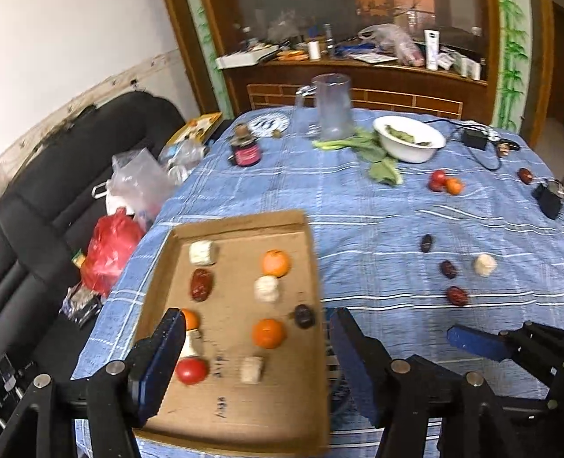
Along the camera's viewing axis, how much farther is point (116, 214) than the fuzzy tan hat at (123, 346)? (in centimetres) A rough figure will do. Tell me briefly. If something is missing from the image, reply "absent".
absent
What's the z-distance of the dark date at (304, 315) from the camera? (in centimetres) A rough figure will do. Tell me briefly. If something is missing from the image, reply "absent".
28cm or so.
Give a pixel on a white bowl, and its distance along the optical axis in centimetres. If something is missing from the image, reply "absent".
(409, 145), 44cm
Please compute the straight-line distance between the cardboard tray at (305, 424) and point (153, 208). (in centimetres) A rough figure will do. Tell me briefly. If something is missing from the image, reply "absent".
About 78cm, straight-line.
is there a red date here
(yes/no)
Yes.
closer to camera: point (98, 91) or point (358, 261)? Tell me briefly.
Pretty sure it's point (358, 261).
How far into the scene is point (230, 37), counting from the camera? (in centimetres) A rough figure will do. Tell me briefly.
It's about 111cm away.
